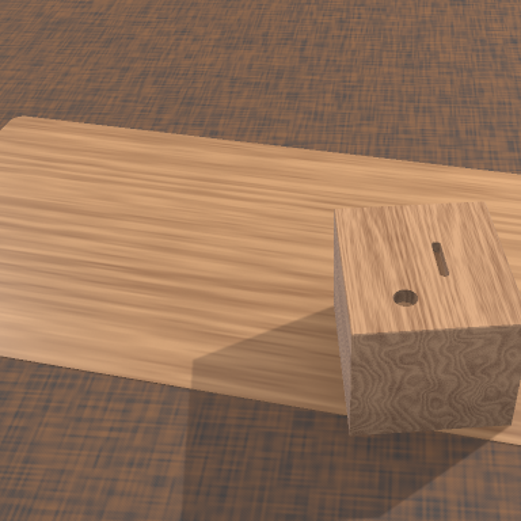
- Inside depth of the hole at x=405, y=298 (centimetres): 0.7
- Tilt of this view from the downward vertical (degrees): 51
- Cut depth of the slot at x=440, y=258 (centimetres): 0.6
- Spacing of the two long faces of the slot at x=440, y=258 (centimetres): 0.4
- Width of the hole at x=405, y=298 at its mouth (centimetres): 1.0
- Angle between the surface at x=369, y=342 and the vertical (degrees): 0
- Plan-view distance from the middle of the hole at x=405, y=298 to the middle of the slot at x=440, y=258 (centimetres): 3.0
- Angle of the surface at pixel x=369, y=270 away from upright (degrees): 90
